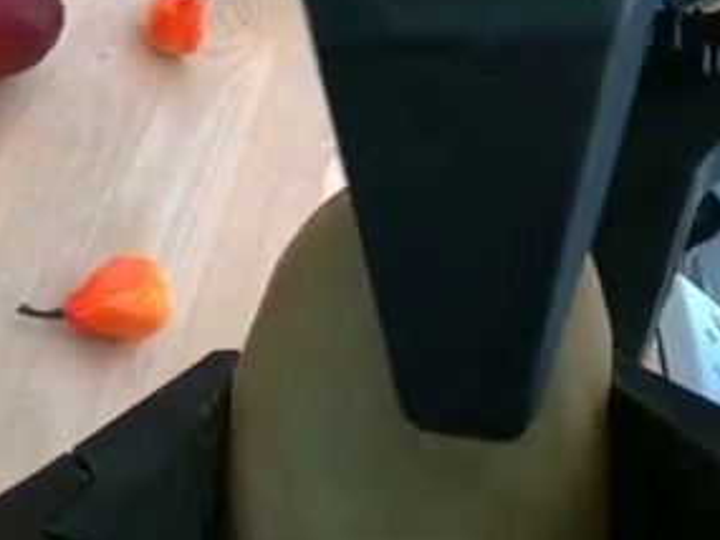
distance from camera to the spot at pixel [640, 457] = 8.7 cm
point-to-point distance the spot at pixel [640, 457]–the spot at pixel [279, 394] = 3.8 cm
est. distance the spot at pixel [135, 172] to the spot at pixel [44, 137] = 4.0 cm
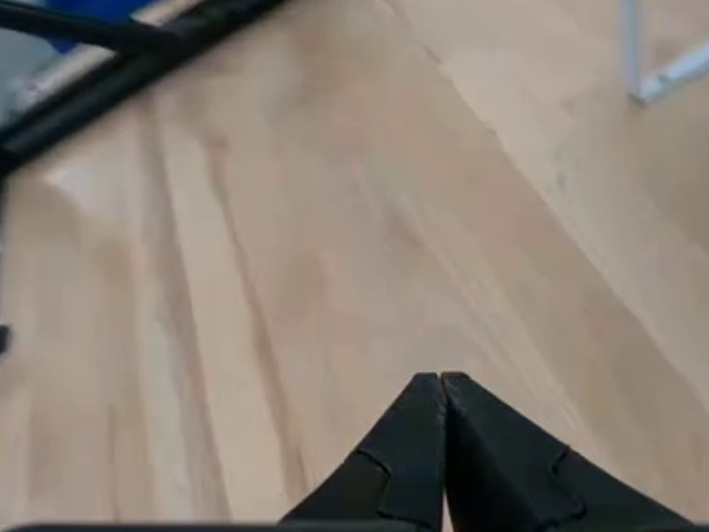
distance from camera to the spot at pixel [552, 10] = 44.8 cm
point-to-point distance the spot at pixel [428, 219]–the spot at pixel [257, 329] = 12.9 cm
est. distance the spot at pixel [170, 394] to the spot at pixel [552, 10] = 37.8 cm
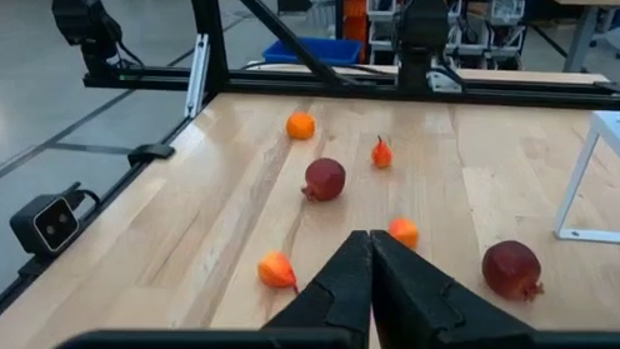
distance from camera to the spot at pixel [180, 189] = 51.2 cm
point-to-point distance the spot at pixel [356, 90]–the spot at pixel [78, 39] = 51.8 cm
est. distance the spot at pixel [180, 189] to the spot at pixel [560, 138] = 54.2 cm
